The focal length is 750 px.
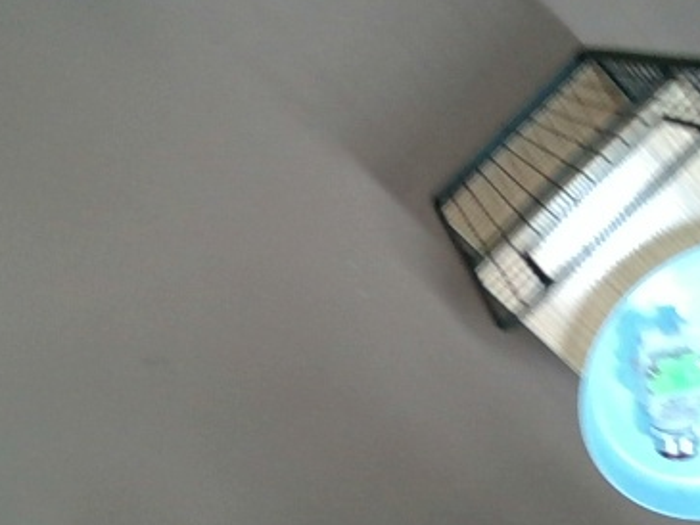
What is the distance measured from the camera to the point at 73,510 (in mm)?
642

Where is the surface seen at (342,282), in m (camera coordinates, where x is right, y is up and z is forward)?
(-0.005, -0.016, 0.582)

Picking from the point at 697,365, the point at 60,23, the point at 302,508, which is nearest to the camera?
the point at 697,365

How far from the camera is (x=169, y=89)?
0.540 meters

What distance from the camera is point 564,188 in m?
0.407

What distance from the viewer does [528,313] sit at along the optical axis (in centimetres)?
42.5

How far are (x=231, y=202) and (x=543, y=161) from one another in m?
0.230

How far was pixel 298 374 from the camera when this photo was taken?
60.5 centimetres

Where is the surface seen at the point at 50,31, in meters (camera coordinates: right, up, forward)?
(-0.204, 0.158, 0.529)

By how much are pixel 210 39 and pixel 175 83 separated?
0.130 ft

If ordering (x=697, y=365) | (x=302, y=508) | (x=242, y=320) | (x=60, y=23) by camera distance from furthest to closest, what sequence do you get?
(x=302, y=508) > (x=242, y=320) > (x=60, y=23) > (x=697, y=365)

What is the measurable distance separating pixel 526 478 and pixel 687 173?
0.336 meters

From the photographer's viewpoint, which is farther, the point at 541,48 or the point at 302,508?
the point at 302,508

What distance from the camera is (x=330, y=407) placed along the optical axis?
2.013ft

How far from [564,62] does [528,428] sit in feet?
0.982

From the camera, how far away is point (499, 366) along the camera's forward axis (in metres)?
0.605

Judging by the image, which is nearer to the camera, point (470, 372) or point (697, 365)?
point (697, 365)

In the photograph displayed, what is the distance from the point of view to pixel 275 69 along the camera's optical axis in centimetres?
53.7

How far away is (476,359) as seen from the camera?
0.603 m

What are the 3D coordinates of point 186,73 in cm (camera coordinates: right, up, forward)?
(-11.4, 13.2, 53.7)

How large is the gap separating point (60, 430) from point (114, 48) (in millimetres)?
309

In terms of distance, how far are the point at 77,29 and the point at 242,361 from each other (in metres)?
0.270

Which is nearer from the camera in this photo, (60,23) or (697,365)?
(697,365)
